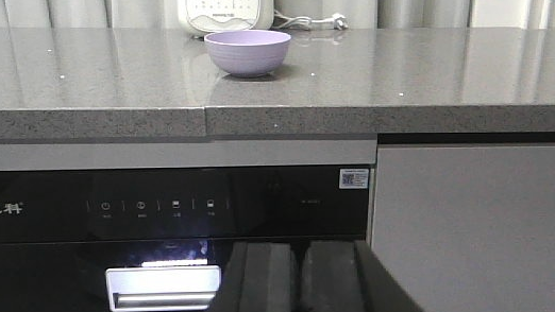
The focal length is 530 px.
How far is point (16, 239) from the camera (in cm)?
73.7
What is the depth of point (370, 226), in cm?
75.4
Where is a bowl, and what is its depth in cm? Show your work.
Pixel: (253, 52)
Edges: (208, 53), (286, 53)
Apparent span = 286 - 208 = 78 px
Physical span ≈ 11.6 cm
Depth = focal length * physical span / apparent span = 530 * 11.6 / 78 = 78.8 cm
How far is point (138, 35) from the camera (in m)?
1.164
